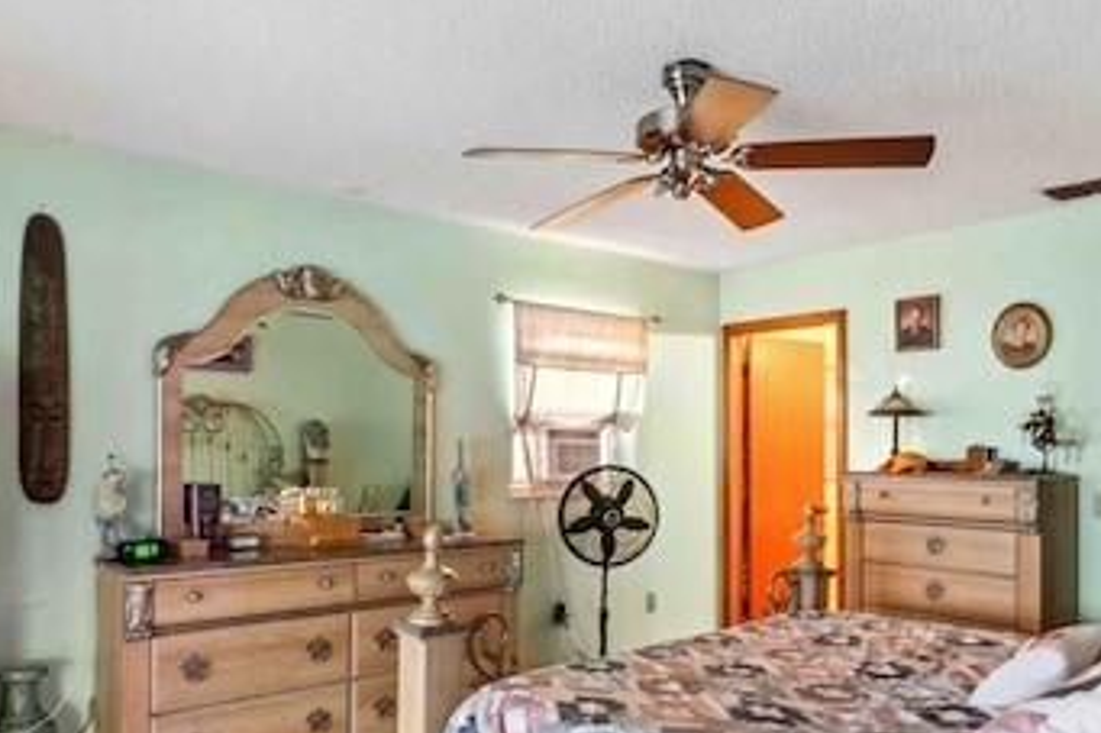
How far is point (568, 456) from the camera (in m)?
4.395
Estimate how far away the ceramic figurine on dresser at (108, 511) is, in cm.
296.5
